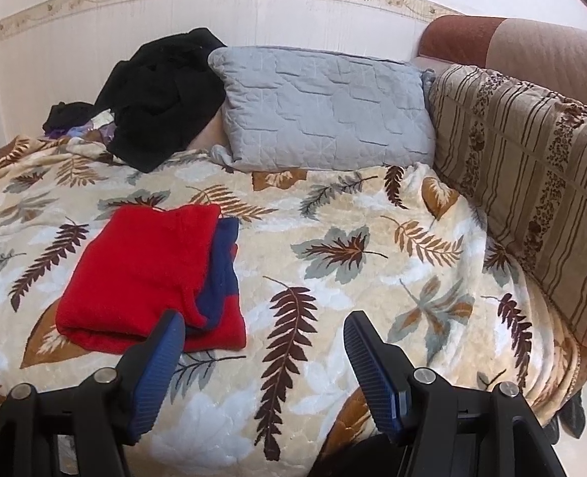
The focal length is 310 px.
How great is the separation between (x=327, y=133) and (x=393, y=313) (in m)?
0.45

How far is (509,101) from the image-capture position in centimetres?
48.0

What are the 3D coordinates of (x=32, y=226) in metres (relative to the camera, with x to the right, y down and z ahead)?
(-0.469, -0.019, 0.412)

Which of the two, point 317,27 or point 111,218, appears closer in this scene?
point 111,218

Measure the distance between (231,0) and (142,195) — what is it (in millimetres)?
771

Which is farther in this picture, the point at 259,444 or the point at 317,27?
the point at 317,27

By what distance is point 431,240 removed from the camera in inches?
21.48

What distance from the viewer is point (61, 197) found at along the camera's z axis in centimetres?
50.4

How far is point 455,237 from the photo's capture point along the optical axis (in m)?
0.56

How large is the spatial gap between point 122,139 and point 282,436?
751mm

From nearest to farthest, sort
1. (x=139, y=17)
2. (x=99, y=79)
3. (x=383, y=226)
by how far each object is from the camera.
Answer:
1. (x=383, y=226)
2. (x=139, y=17)
3. (x=99, y=79)

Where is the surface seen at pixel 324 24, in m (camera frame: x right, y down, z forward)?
(0.130, -0.745, 0.894)

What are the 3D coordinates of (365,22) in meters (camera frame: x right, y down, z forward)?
(0.284, -0.771, 0.897)

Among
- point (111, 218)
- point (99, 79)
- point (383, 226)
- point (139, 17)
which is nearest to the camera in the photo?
point (111, 218)

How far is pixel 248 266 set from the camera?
1.434 feet

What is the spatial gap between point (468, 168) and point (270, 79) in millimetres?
533

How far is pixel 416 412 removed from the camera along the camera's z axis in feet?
0.23

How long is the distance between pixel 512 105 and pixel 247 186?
1.947 feet

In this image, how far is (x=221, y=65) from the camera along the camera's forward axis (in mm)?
674

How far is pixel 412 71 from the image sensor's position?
0.77 m

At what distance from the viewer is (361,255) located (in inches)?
19.20

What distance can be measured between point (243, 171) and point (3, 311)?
1.786 feet

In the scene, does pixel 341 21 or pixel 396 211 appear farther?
pixel 341 21
